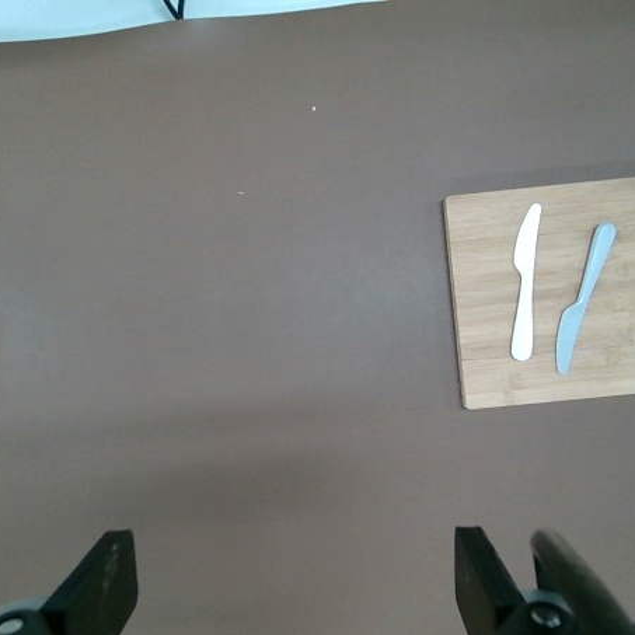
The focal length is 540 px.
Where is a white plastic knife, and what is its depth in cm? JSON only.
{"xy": [527, 239], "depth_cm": 59.6}
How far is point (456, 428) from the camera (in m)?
0.616
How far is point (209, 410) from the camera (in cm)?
62.3
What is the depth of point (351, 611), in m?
0.621
